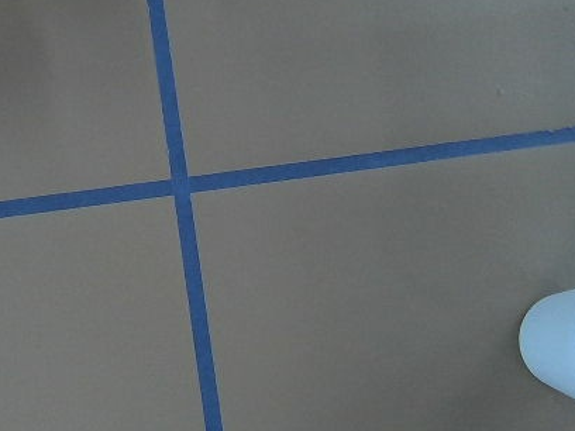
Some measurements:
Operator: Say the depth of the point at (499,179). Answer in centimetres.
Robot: 42.2 centimetres
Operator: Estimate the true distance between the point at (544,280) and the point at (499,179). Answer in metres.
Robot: 0.068 metres
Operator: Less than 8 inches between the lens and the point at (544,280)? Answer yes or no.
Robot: No
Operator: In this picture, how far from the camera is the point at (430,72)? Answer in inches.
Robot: 16.7 inches
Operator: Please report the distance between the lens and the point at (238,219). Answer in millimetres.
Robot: 395 millimetres
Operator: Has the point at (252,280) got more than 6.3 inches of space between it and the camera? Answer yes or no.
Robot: Yes
